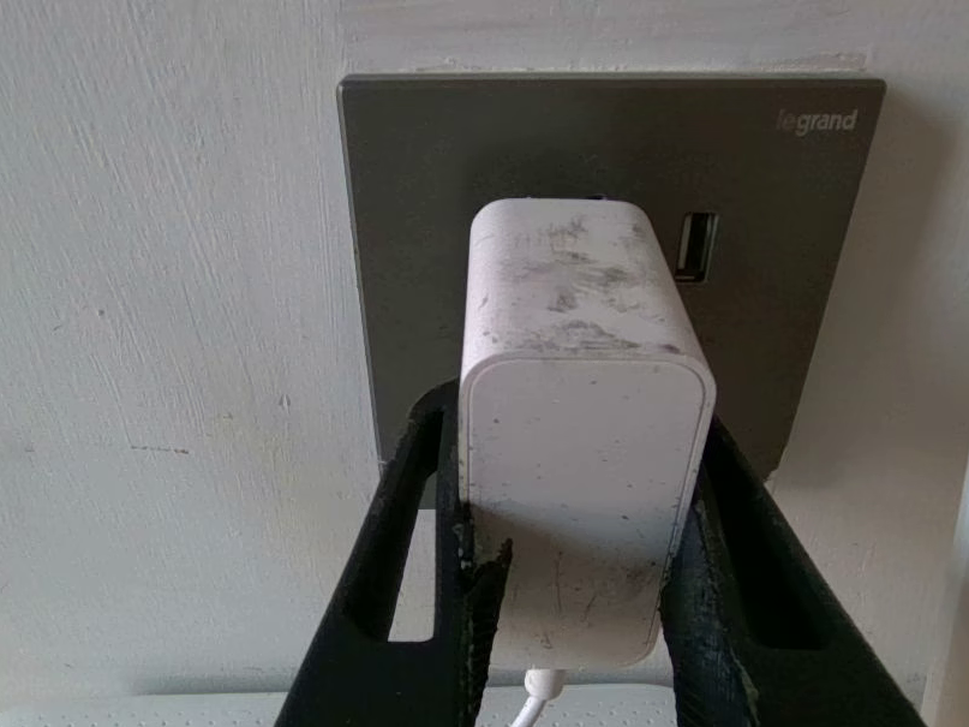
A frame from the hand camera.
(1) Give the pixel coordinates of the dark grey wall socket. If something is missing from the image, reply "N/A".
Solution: (444,182)
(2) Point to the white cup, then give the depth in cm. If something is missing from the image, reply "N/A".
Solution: N/A
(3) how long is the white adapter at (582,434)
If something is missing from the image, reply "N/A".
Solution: around 7.2 cm
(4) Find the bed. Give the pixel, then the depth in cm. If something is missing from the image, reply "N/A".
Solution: N/A
